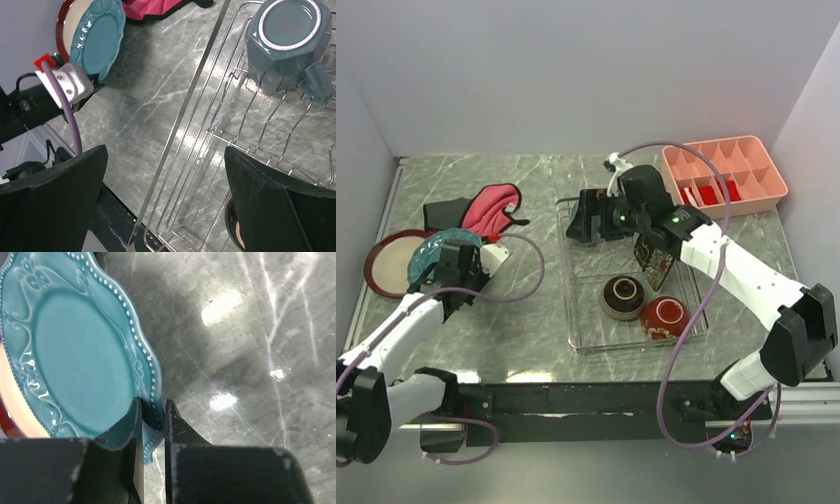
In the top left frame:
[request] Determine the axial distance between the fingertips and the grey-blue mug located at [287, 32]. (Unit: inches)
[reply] Approx. 3.7 in.
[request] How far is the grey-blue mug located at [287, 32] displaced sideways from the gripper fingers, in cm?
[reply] 10.5 cm right.
